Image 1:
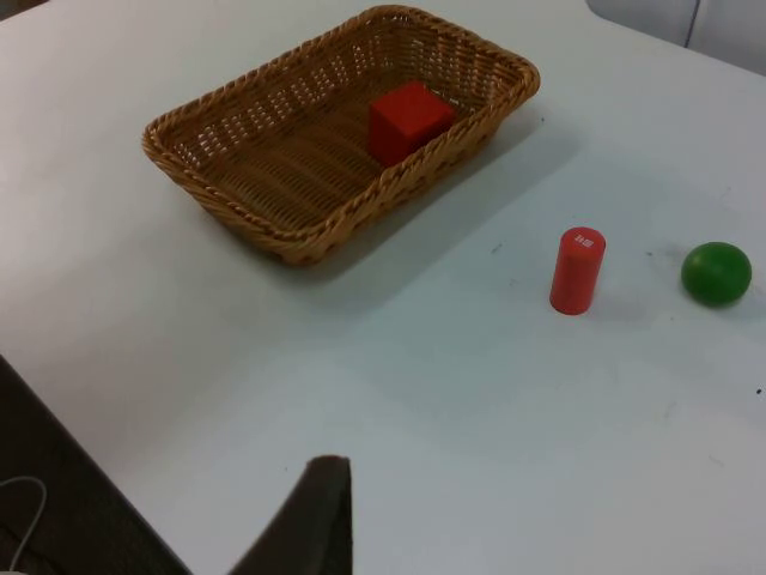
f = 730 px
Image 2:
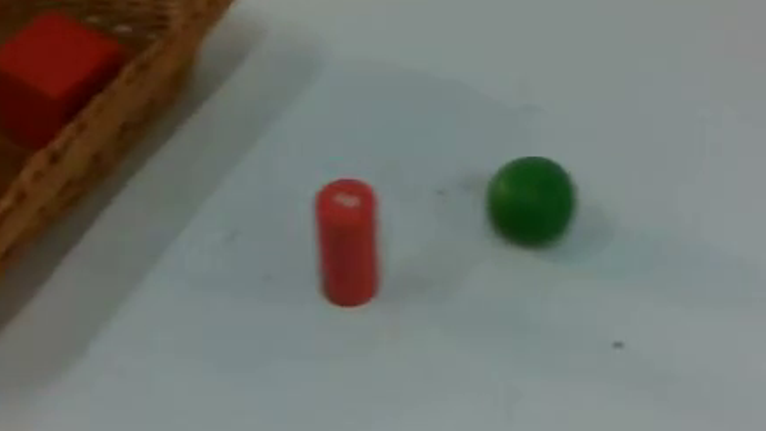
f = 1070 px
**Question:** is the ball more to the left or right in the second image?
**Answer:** right

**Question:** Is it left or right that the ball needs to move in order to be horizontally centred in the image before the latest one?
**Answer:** left

